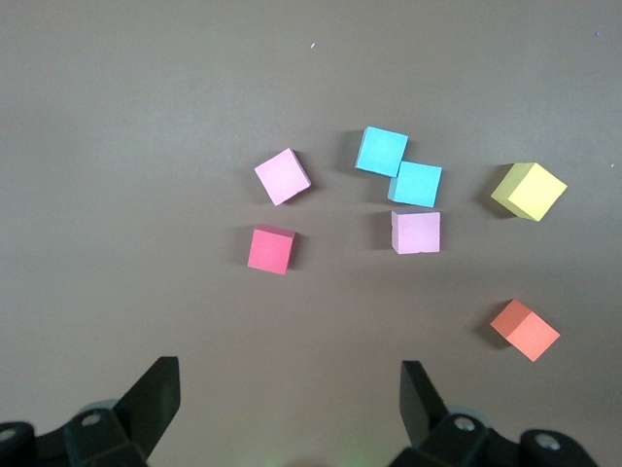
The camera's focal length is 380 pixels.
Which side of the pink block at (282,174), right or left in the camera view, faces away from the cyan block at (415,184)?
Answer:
left
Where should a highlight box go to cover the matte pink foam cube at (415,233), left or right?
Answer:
right
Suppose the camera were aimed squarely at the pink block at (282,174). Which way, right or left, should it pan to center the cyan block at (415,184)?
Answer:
right
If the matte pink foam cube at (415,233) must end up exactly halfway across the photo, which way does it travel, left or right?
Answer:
left
